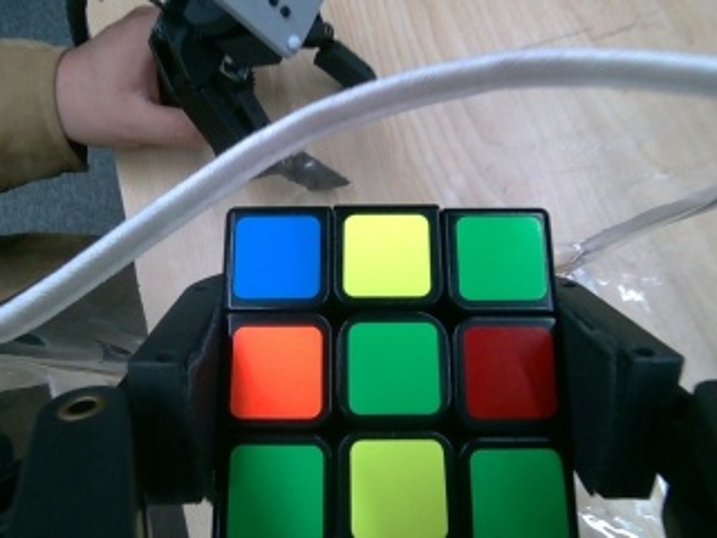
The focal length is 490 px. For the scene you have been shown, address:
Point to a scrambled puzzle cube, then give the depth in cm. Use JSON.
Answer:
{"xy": [390, 370], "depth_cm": 7.8}

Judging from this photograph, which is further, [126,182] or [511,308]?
[126,182]

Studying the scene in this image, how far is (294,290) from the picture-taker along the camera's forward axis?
0.270ft

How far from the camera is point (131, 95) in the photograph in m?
0.282

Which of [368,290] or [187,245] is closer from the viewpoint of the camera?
[368,290]

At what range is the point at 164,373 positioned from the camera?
0.063 m

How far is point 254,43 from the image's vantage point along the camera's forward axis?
233 mm

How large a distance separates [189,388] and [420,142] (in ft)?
0.962

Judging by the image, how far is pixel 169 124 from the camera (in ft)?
0.955

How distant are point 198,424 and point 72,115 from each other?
0.947 feet

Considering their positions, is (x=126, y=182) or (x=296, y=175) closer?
(x=296, y=175)

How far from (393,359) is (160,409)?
0.036 m

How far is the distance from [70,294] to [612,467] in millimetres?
104

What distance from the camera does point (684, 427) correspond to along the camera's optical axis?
0.210ft

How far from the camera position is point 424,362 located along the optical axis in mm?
79

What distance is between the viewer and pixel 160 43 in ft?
0.777

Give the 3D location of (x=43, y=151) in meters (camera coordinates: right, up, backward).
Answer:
(-0.197, 0.074, -0.295)

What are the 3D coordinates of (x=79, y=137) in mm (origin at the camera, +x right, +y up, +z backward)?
(-175, 82, -297)
